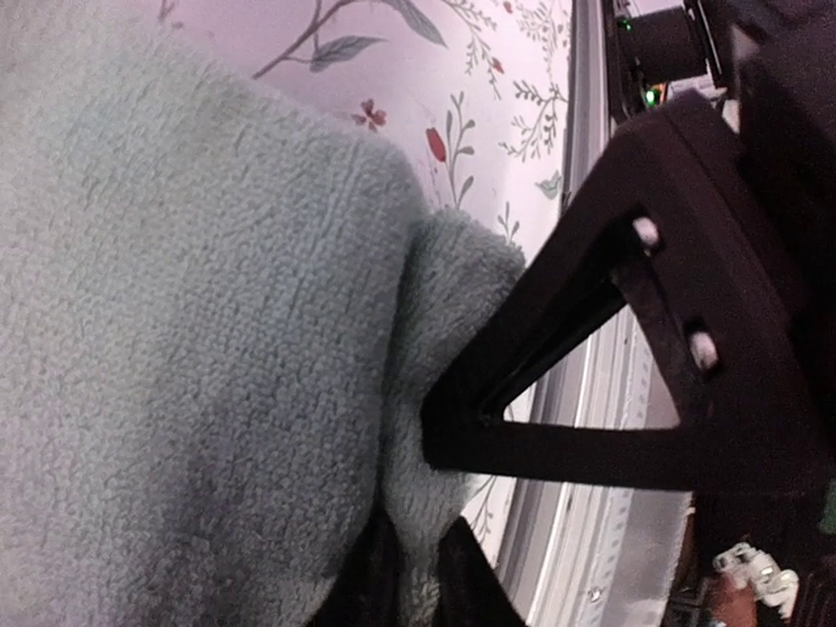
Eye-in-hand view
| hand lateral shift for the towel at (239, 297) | Left 3 cm. |
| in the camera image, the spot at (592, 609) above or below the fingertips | Below. |
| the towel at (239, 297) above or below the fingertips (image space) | Above. |
